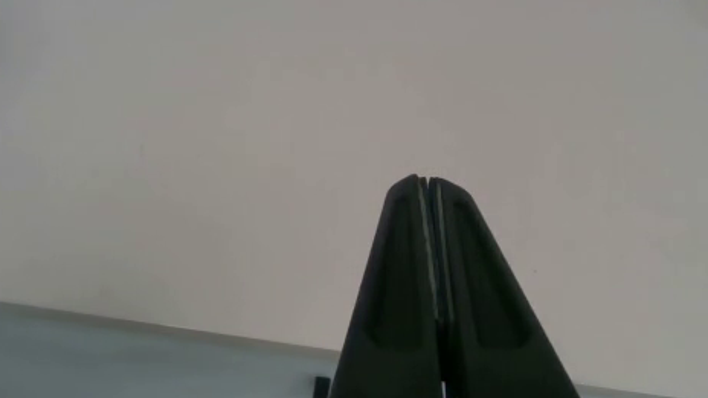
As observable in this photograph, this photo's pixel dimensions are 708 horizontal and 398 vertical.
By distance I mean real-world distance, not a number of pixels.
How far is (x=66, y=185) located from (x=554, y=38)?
1.493 ft

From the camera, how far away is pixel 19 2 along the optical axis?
44.4 centimetres

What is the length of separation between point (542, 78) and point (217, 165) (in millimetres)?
304

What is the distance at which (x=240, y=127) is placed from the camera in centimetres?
37.8

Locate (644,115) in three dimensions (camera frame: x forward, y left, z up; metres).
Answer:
(0.439, -0.268, 0.077)

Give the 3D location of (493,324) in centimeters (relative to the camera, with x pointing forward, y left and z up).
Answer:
(7.5, -2.2, -1.9)

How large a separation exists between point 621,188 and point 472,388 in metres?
0.37

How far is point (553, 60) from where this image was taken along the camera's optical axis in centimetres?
47.7

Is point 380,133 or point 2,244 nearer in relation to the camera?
point 2,244

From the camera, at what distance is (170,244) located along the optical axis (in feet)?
1.03

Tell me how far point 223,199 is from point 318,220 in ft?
0.21

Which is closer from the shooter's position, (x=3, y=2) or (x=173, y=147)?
(x=173, y=147)

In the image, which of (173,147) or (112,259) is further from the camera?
(173,147)

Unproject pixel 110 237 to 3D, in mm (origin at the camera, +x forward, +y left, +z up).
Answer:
(312, 146, -23)

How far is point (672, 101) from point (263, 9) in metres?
0.40

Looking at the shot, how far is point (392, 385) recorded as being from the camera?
67 mm

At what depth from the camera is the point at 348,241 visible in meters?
0.33

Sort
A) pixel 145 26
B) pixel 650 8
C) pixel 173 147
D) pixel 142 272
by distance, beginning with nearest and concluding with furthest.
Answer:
pixel 142 272
pixel 173 147
pixel 145 26
pixel 650 8

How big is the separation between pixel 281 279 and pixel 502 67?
29.6 cm

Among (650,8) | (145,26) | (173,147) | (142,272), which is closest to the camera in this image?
(142,272)

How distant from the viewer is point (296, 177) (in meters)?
0.35

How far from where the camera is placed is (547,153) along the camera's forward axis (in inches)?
15.55

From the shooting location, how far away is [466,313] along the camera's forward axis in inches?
3.01
